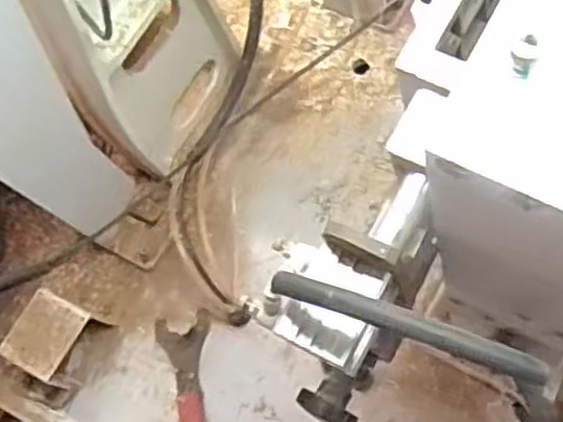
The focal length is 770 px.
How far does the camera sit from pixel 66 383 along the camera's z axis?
934 millimetres

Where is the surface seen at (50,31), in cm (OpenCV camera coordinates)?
(-21.4, -17.1, 76.8)

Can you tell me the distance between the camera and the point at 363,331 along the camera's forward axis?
1.419 ft

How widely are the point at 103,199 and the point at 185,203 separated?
0.320ft

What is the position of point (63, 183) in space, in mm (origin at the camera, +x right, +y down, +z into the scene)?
(-235, -32, 903)

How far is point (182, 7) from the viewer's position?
875 millimetres

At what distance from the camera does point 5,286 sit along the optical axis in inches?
37.34

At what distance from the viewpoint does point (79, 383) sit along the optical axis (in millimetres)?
936

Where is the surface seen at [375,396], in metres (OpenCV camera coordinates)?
(0.106, 0.205, 0.857)

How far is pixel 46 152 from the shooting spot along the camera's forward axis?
88.4 cm

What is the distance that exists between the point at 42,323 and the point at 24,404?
10.7cm

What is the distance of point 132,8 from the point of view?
772 millimetres

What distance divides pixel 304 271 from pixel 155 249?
532mm

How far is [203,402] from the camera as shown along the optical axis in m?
0.893

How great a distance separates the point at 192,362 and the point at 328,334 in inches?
20.16

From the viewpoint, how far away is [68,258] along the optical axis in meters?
0.972

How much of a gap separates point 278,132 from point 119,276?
255mm

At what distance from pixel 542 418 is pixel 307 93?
0.584 meters
